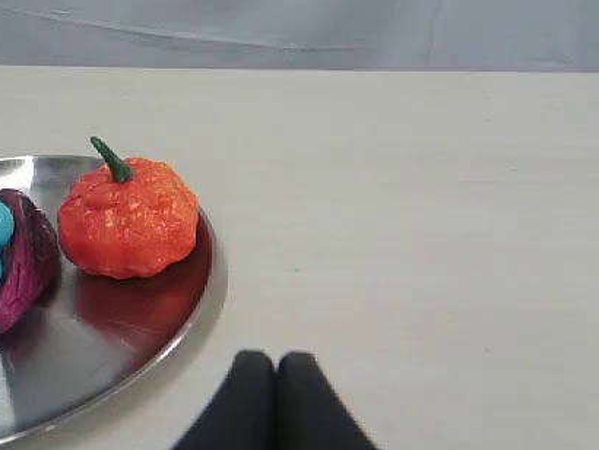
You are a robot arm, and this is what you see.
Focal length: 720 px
> Please tell me whether the cream counter located at x=493, y=222 or the purple toy located at x=24, y=266 is farther from the camera.
cream counter
> Is the gap between the camera and the orange pumpkin located at x=129, y=216 smaller than 10 inches?
no
> how far away is the silver plate located at x=85, y=341 from the camera in this shot
In inches, please.
14.8
